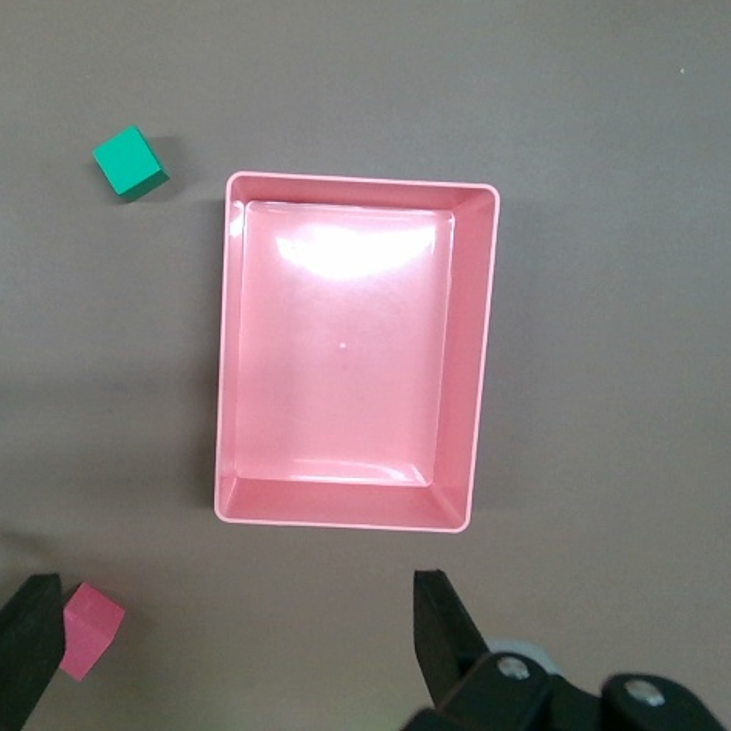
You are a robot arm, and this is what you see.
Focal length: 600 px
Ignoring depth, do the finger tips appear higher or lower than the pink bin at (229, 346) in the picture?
Lower
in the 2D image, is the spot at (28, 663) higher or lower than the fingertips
Lower
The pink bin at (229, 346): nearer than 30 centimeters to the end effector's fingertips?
No
